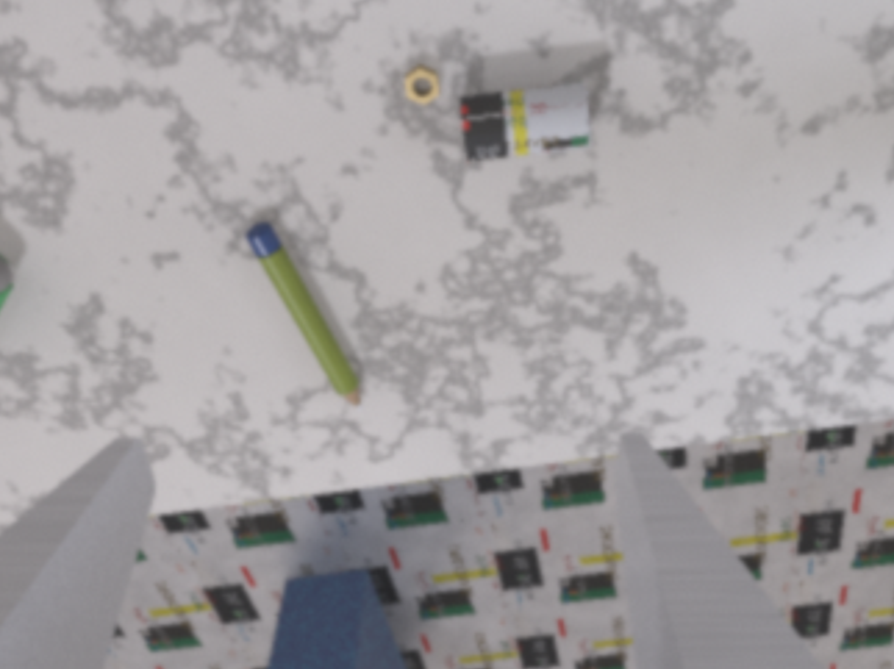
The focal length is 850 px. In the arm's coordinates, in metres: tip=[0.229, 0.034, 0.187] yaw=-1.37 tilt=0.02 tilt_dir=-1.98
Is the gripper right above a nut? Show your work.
Nut: pixel (423, 73)
Going straight down, the gripper lands at: (429, 38)
Error right in the picture ≈ -0.002 m
Error up in the picture ≈ -0.012 m
Picture right, in the arm's axes = (cos(yaw), sin(yaw)) = (cos(-1.37), sin(-1.37)) = (0.199, -0.980)
Picture up, in the arm's axes = (-sin(yaw), cos(yaw)) = (0.980, 0.199)
Move = error right × picture right + error up × picture up = -0.002 × (0.199, -0.980) + (-0.012) × (0.980, 0.199) = (-0.012, 0.000) m
New position = tip + move = (0.229, 0.034) + (-0.012, 0.000) = (0.217, 0.034) m
Distance to move = √((-0.012)² + 0.000²) = 0.012 m
Lined up (within 0.02 m)? 0.012 < 0.02, so yes
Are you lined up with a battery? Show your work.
Battery: pixel (526, 120)
Going straight down, the gripper lands at: (429, 38)
Error right in the picture ≈ 0.038 m
Error up in the picture ≈ -0.025 m
Picture right, in the arm's axes = (cos(yaw), sin(yaw)) = (cos(-1.37), sin(-1.37)) = (0.199, -0.980)
Picture up, in the arm's axes = (-sin(yaw), cos(yaw)) = (0.980, 0.199)
Move = error right × picture right + error up × picture up = 0.038 × (0.199, -0.980) + (-0.025) × (0.980, 0.199) = (-0.017, -0.042) m
New position = tip + move = (0.229, 0.034) + (-0.017, -0.042) = (0.212, -0.008) m
Distance to move = √((-0.017)² + (-0.042)²) = 0.045 m
Lined up (within 0.02 m)? 0.045 ≥ 0.02, so no
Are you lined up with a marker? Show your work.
Marker: pixel (304, 309)
Going straight down, the gripper lands at: (429, 38)
Error right in the picture ≈ -0.064 m
Error up in the picture ≈ -0.122 m
Picture right, in the arm's axes = (cos(yaw), sin(yaw)) = (cos(-1.37), sin(-1.37)) = (0.199, -0.980)
Picture up, in the arm's axes = (-sin(yaw), cos(yaw)) = (0.980, 0.199)
Move = error right × picture right + error up × picture up = -0.064 × (0.199, -0.980) + (-0.122) × (0.980, 0.199) = (-0.132, 0.038) m
New position = tip + move = (0.229, 0.034) + (-0.132, 0.038) = (0.097, 0.072) m
Distance to move = √((-0.132)² + 0.038²) = 0.137 m
Lined up (within 0.02 m)? 0.137 ≥ 0.02, so no
